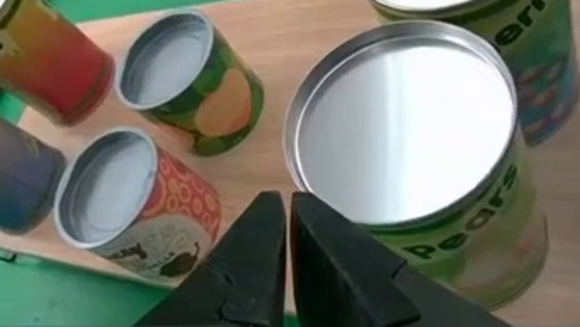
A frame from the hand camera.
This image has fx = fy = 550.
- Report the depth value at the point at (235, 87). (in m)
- ~0.294 meters
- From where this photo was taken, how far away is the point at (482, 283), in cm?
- ~19.5 centimeters
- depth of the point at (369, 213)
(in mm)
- ~155 millimeters
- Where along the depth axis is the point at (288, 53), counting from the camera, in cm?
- ~32.8 centimeters
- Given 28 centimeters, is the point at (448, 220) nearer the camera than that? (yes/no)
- yes
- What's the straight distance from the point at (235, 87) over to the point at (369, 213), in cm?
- ~15.8 centimeters
